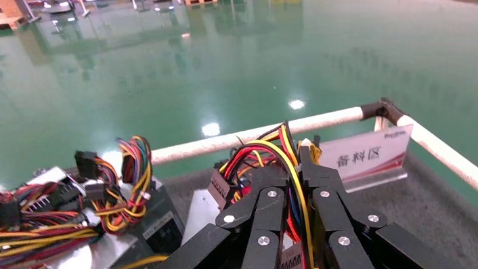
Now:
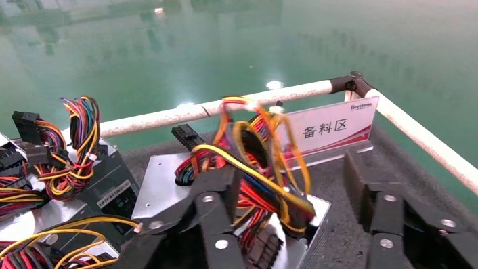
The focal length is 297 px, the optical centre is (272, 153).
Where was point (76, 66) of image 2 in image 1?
[109, 91]
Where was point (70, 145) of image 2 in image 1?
[120, 179]
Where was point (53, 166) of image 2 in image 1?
[107, 201]
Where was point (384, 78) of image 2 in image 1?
[408, 94]
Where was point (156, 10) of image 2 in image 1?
[183, 36]
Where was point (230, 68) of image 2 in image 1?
[254, 88]
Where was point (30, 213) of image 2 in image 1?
[88, 247]
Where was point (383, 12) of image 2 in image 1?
[405, 29]
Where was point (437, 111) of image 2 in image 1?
[467, 128]
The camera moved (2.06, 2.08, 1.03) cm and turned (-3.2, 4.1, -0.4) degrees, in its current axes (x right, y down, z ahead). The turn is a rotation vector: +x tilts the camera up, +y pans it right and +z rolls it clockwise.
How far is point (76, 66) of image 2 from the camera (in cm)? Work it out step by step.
In image 1: (109, 91)
Lens distortion: small
Corrected for the turn = (109, 91) rotated by (3.2, -4.1, 0.4) degrees = (78, 69)
Shift in y = 69 - 66 = 3 px, too small to triangulate
Estimated depth ≈ 236.4 cm
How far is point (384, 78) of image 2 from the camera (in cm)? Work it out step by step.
In image 1: (408, 94)
Lens distortion: small
Corrected for the turn = (408, 94) rotated by (3.2, -4.1, 0.4) degrees = (385, 79)
Shift in x = 385 - 384 = 1 px, too small to triangulate
Estimated depth ≈ 229.9 cm
